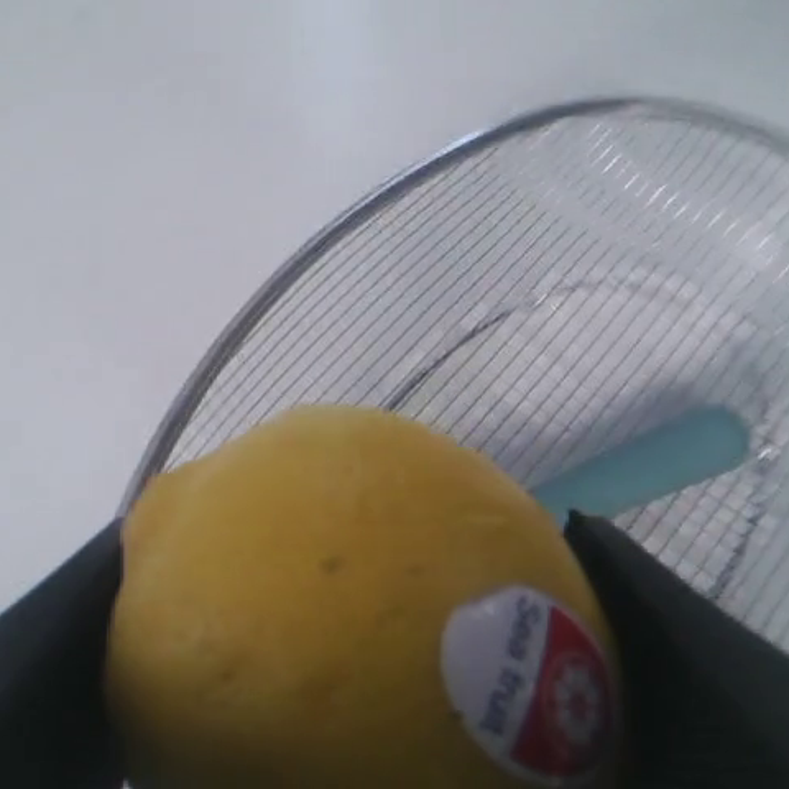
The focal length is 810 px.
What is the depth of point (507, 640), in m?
0.080
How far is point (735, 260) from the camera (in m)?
0.303
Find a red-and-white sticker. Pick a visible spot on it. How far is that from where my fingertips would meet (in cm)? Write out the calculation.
Where the fingertips would meet: pixel (360, 573), depth ≈ 12.0 cm
Red-and-white sticker: pixel (525, 673), depth ≈ 7.9 cm
Ahead = object depth - fingertip depth = 7.9 - 12.0 = -4.1 cm
Right of the fingertips ≈ 1.5 cm
Down from the fingertips ≈ -0.1 cm
Distance = sqrt(ahead^2 + right^2 + down^2) = sqrt((-4.1)^2 + 1.5^2 + (-0.1)^2) = 4.4 cm
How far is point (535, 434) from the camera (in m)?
0.297
